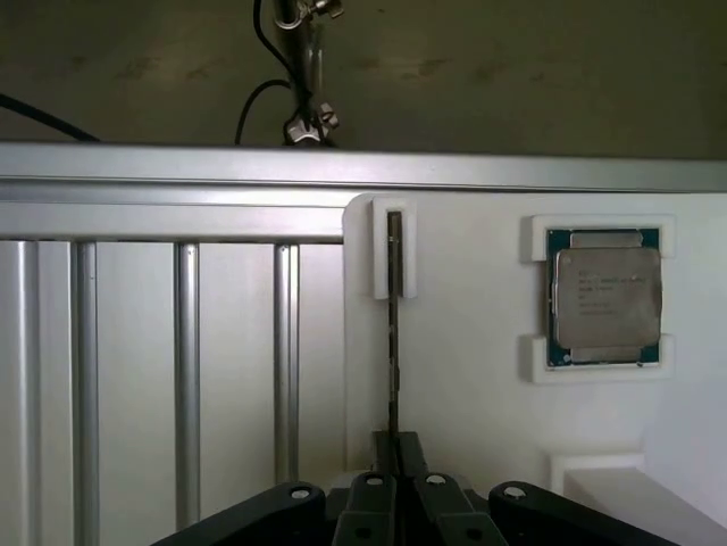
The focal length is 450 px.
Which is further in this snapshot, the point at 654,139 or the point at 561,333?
the point at 654,139

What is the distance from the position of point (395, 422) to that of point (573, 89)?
115.2 centimetres

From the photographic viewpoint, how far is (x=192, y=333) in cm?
17.6

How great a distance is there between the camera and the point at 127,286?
17.3cm

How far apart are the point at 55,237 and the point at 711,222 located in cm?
26.2

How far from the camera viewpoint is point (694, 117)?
43.13 inches

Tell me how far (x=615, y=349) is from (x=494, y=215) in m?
0.068

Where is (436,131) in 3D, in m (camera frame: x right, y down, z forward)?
(0.174, -0.344, 1.045)

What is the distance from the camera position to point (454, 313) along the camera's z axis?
176 mm

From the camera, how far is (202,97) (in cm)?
100.3

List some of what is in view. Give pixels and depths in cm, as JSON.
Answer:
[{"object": "ram", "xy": [393, 331], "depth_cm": 16.3}, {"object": "processor chip", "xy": [602, 298], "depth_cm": 16.6}]

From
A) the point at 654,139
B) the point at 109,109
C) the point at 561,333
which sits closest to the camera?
the point at 561,333

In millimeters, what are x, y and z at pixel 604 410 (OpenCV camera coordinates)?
(98, 53, 180)

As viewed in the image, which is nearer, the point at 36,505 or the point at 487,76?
the point at 36,505

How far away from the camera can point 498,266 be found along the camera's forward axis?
17.6cm

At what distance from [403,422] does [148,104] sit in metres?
1.057

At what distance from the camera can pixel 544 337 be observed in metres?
0.172

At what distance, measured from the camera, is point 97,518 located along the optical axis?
173 mm
